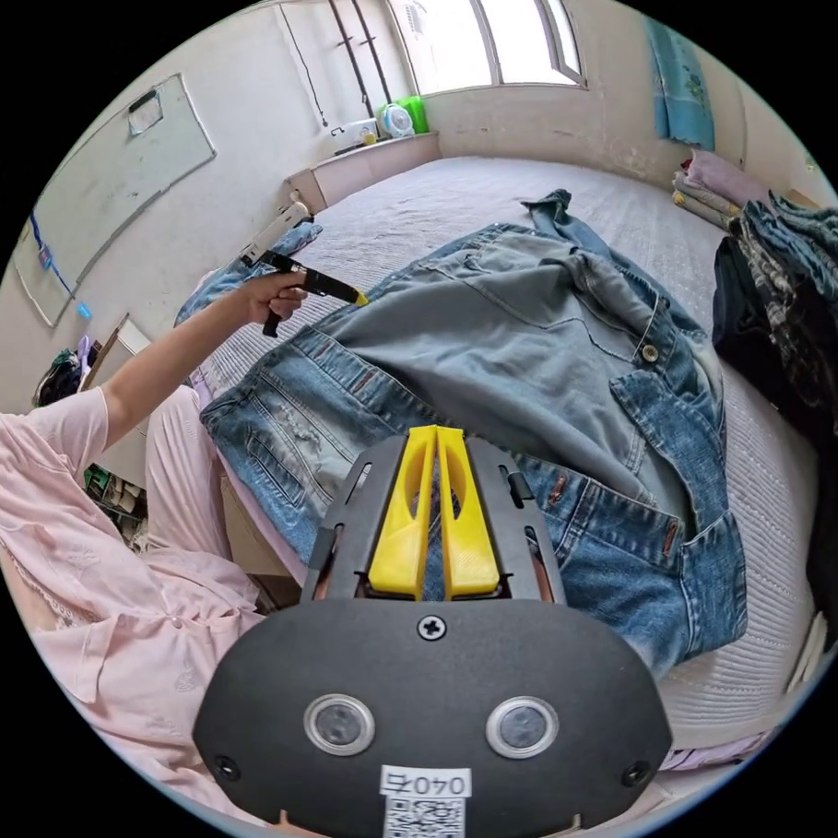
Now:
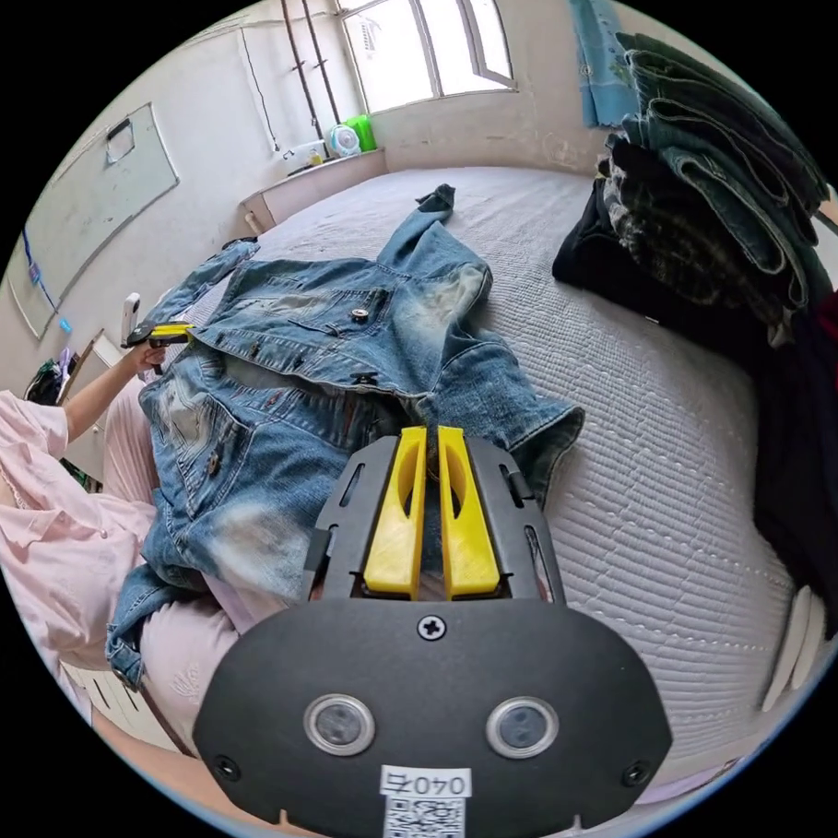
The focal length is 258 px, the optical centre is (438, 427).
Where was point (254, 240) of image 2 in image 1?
[312, 220]
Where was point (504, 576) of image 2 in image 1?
on the gripper
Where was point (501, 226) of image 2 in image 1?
[636, 260]
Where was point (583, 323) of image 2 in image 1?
[742, 409]
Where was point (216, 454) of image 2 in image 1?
hidden
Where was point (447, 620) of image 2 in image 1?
on the gripper
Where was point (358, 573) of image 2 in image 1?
on the gripper
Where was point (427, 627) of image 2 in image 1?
on the gripper
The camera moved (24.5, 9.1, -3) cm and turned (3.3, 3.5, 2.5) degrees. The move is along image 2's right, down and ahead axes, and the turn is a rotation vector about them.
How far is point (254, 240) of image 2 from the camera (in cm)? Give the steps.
Same point in image 1: (312, 220)
Lens distortion: too large to triangulate
Depth by eye ≈ 83.7 cm
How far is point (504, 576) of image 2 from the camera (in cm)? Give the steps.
Same point in image 1: it moves with the camera, so can't triangulate
Depth by eye ≈ 6.0 cm
